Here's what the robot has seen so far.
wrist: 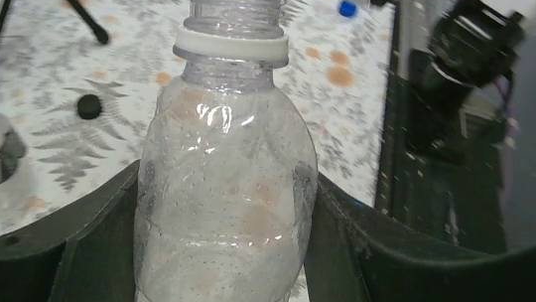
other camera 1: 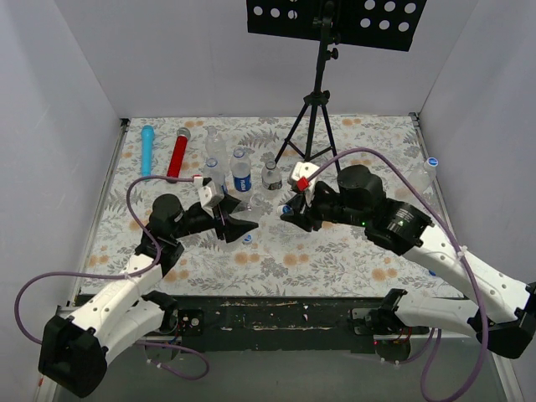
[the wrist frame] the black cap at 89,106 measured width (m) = 0.03
